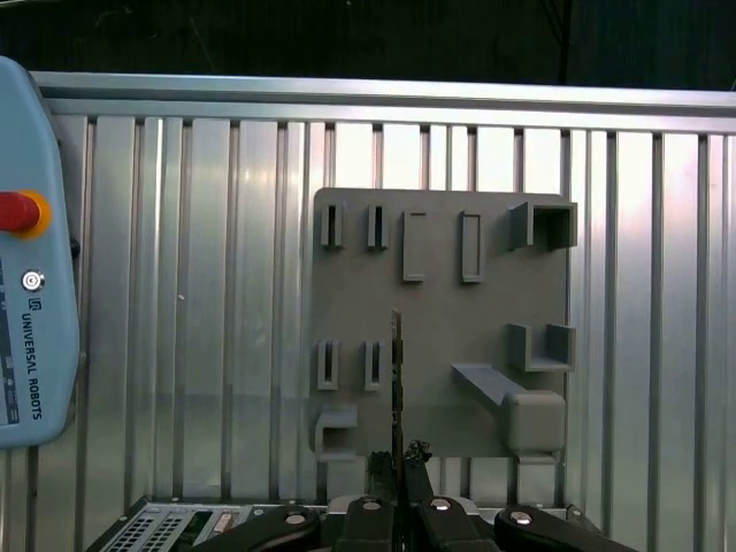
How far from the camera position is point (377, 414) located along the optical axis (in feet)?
1.21

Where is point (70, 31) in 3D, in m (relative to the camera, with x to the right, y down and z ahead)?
(-0.753, -0.639, 1.148)

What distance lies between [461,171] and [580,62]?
108.1 centimetres

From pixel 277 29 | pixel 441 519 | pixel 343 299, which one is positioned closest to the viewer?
pixel 441 519

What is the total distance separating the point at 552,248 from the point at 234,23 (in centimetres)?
114.0

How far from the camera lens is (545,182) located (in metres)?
0.38

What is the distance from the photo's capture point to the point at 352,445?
34.4 cm

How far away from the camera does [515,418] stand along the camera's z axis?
0.23 metres

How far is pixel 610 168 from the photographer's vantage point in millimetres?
384

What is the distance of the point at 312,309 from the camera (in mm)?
368

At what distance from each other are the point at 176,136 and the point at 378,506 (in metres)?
0.35

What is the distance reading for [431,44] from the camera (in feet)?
3.89

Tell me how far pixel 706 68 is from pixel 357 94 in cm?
132.1

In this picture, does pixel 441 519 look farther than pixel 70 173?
No

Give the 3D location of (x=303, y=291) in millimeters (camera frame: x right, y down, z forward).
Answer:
(-52, 8, 374)

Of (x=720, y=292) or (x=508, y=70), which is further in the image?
(x=508, y=70)

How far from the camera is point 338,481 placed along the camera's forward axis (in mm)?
373

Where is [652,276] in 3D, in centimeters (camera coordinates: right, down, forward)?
(24.1, -0.5, 38.0)

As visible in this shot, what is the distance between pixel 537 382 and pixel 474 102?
238 mm

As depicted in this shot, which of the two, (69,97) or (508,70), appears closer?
(69,97)

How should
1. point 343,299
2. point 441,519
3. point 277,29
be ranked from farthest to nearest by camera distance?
point 277,29 > point 343,299 > point 441,519

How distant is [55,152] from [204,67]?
3.149 ft

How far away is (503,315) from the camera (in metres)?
0.37
